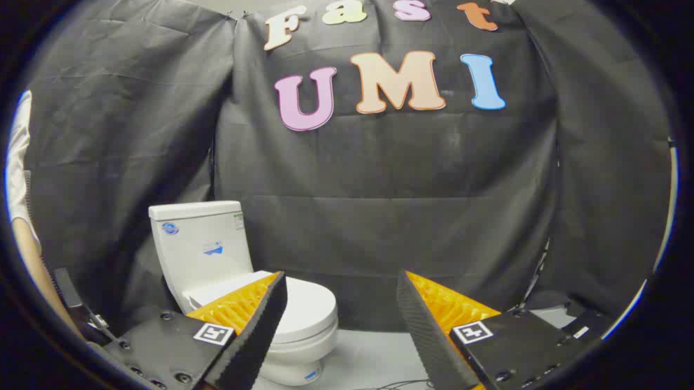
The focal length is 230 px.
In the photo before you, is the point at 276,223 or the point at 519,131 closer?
the point at 519,131

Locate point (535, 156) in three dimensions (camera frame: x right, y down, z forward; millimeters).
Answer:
(778, -174, 692)

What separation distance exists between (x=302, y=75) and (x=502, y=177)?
96.4 centimetres

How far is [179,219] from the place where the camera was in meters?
0.555

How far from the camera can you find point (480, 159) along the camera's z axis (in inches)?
29.44

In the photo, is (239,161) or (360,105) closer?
(360,105)

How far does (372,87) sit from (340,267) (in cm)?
83.9

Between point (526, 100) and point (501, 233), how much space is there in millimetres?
646

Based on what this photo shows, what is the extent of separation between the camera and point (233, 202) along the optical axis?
76.4cm

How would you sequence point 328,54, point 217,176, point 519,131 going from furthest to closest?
1. point 217,176
2. point 328,54
3. point 519,131

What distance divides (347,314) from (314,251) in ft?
1.261

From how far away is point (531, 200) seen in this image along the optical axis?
702mm

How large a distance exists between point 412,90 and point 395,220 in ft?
1.889

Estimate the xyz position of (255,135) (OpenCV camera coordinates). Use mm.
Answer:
(-421, -308, 960)

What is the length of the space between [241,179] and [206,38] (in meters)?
0.931

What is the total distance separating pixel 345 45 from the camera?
0.786 meters

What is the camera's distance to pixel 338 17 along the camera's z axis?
753 mm

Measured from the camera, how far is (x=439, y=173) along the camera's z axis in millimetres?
797

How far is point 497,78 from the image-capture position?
66.5cm

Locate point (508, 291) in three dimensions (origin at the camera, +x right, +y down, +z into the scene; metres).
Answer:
(0.712, 0.497, 0.739)

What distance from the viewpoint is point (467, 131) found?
29.23 inches

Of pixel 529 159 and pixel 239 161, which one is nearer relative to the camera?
pixel 529 159

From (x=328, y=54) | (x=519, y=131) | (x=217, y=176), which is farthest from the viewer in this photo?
(x=217, y=176)
